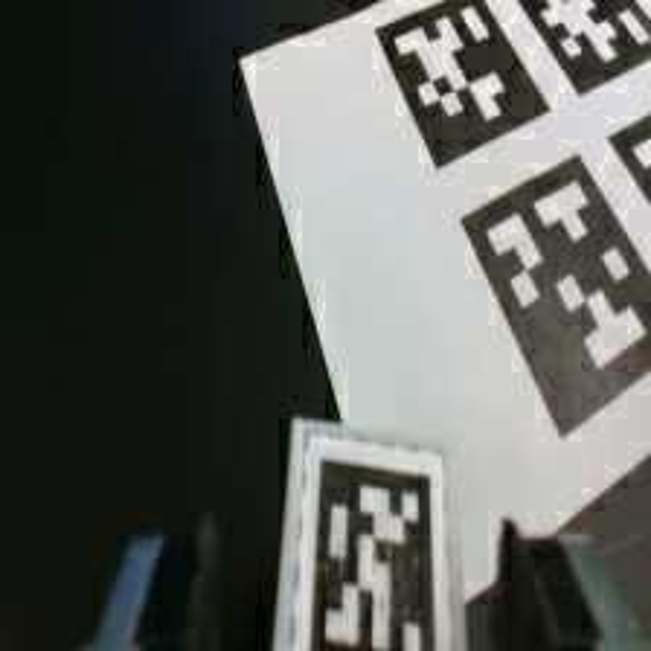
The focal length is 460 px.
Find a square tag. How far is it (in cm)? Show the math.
Location: (463, 85)
Opposite edges: (409, 98), (510, 47)
Span in the image = sqrt((510 - 409)^2 + (98 - 47)^2) = 113 px
Actual span: about 4.4 cm
Depth = focal length * actual span / span in the image = 460 * 4.4 / 113 = 17.9 cm
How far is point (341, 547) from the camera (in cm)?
7.8
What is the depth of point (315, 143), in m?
0.157
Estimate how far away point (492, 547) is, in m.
0.109
